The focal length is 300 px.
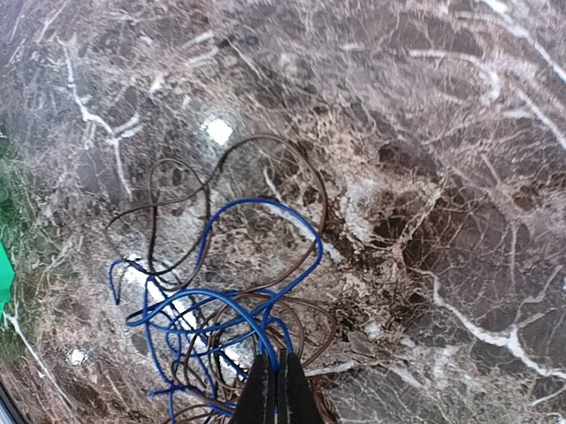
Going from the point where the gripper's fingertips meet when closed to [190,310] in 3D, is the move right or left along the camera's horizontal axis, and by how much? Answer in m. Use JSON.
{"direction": "left", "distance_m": 0.048}

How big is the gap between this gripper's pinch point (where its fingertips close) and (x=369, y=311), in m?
0.065

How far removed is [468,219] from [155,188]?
17.5cm

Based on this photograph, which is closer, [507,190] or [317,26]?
[507,190]

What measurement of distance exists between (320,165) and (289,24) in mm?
93

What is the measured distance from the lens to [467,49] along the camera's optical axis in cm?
13.3

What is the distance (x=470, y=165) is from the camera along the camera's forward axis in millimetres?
131

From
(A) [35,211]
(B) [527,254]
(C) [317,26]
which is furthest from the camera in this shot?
(A) [35,211]

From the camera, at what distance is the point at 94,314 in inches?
7.10

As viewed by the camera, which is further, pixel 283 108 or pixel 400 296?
pixel 283 108

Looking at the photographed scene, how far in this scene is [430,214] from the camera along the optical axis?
135mm

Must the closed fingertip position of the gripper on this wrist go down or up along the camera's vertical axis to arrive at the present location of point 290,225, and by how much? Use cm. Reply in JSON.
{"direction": "up", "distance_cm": 4.5}

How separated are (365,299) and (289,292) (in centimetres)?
3.8

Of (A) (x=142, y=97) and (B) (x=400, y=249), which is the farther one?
(A) (x=142, y=97)

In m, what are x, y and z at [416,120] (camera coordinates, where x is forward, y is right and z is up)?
(0.139, 0.073, 0.047)

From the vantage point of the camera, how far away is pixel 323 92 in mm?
152

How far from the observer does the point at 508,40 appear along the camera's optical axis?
126 millimetres

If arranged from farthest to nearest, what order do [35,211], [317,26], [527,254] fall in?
[35,211] > [317,26] > [527,254]

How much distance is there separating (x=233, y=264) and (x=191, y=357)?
0.063 meters

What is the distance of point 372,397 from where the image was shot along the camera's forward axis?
13.4cm

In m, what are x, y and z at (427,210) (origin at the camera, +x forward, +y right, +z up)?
(0.135, 0.075, 0.001)

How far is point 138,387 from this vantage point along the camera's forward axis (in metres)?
0.168

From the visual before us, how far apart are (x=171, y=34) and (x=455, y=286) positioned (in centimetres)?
23.8

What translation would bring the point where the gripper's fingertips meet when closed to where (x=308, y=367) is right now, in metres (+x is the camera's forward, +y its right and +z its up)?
(0.050, 0.017, -0.029)

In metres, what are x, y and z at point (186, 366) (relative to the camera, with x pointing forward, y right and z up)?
(0.160, -0.053, -0.092)

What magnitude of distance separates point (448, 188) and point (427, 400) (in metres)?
0.112

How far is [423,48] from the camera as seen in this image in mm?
140
